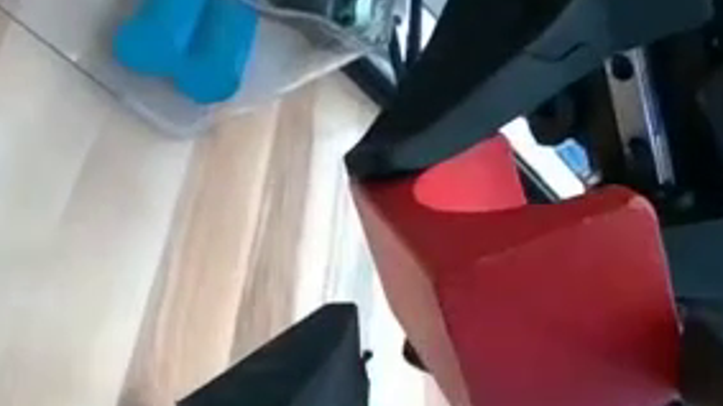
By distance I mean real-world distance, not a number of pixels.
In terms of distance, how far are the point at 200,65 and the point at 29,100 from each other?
0.263 feet

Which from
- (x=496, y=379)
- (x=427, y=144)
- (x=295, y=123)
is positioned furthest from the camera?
(x=295, y=123)

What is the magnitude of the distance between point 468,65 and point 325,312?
69mm

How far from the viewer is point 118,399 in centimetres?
30.1

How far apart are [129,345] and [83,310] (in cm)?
2.1

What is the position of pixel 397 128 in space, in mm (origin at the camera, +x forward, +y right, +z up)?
(147, 7, 13)

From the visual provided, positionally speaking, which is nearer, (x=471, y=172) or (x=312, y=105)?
(x=471, y=172)

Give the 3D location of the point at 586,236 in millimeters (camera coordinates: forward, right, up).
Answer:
(100, 28, -4)

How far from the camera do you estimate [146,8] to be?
372 millimetres

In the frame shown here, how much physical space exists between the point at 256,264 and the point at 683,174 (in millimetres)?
238

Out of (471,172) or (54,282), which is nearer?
(471,172)

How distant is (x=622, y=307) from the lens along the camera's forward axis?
101 mm

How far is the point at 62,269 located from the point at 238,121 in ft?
0.48

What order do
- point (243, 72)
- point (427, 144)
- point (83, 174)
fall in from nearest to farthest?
point (427, 144) → point (83, 174) → point (243, 72)

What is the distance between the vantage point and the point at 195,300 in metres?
0.35

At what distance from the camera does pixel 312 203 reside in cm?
45.0

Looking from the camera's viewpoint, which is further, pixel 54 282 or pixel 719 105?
pixel 54 282

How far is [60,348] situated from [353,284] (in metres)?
0.18

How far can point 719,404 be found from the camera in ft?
0.30

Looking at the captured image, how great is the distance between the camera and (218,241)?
37.8 cm

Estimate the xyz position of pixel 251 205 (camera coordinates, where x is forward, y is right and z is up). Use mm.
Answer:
(407, -52, -1)

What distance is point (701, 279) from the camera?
0.575ft

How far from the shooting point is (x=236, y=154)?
16.37 inches
